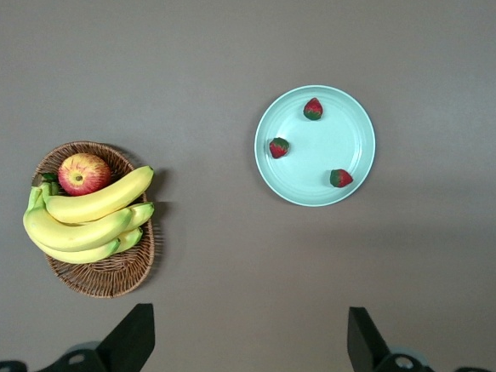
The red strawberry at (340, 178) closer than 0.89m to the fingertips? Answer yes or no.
yes
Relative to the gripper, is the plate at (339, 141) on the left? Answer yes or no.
no
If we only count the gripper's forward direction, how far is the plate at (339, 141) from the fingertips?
0.410m forward.
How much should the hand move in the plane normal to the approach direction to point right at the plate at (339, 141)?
0.123m right / 0.128m up.
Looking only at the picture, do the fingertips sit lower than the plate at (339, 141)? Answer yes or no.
Yes.
